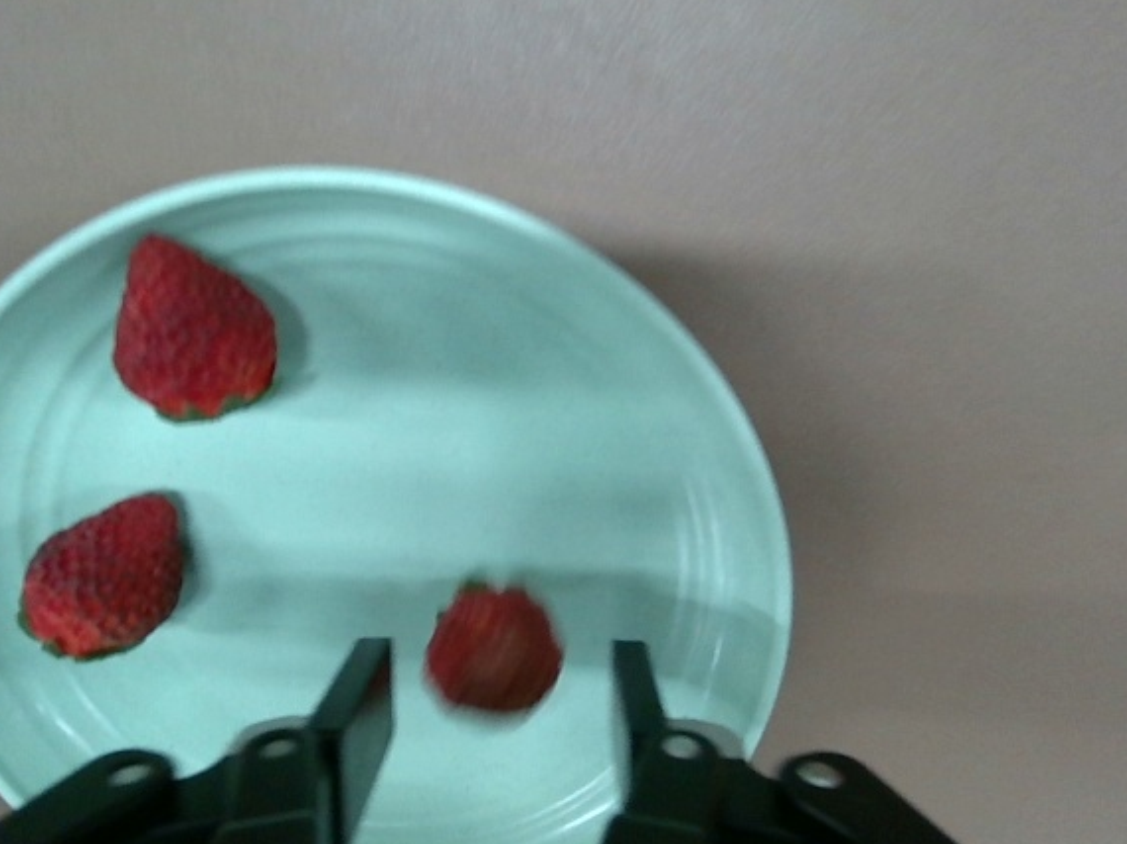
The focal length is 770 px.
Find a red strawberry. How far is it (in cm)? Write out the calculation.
Position in the image: (196, 338)
Endpoints: (181, 418), (212, 265)
Span in the image = √((212 - 181)² + (418 - 265)²) = 156 px
Actual span ≈ 3.2 cm
Depth = focal length × actual span / span in the image = 770 × 3.2 / 156 = 15.8 cm
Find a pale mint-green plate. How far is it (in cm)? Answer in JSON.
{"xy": [491, 408], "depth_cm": 17.8}
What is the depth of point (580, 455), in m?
0.18
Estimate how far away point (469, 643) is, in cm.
17.0
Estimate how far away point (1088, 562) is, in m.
0.19
